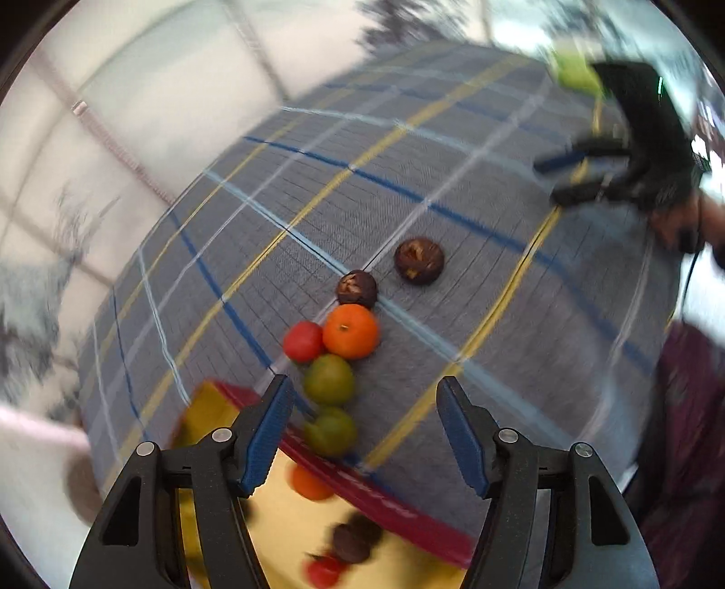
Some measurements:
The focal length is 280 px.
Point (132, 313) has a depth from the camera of 33.7 centimetres.
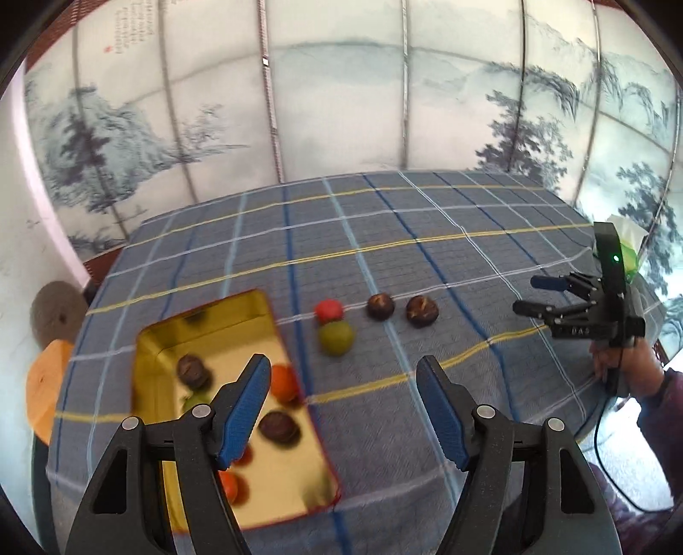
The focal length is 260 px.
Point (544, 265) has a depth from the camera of 37.7 centimetres.
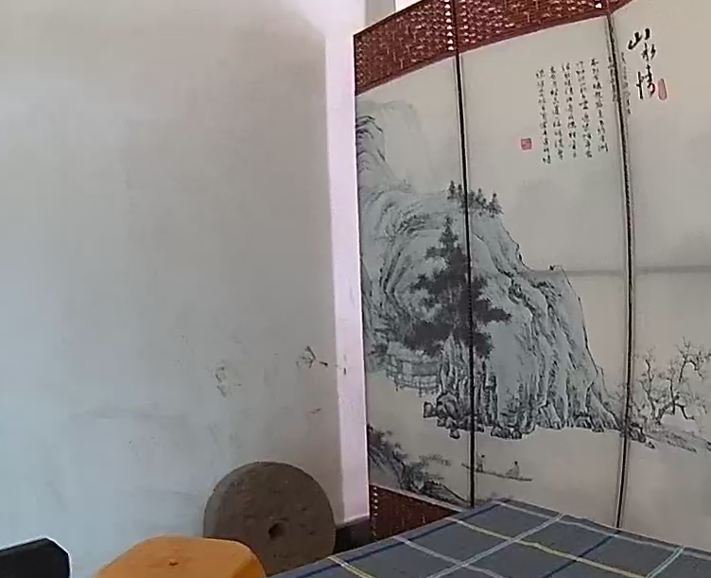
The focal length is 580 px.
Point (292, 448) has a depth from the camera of 197.6 centimetres.
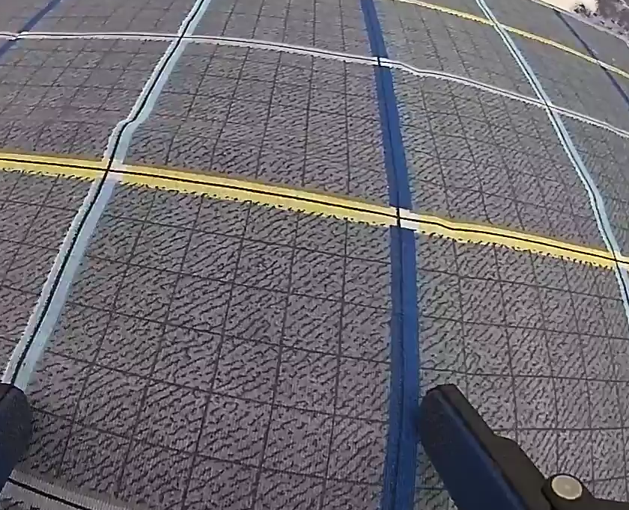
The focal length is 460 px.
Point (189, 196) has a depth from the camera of 15.1 centimetres.
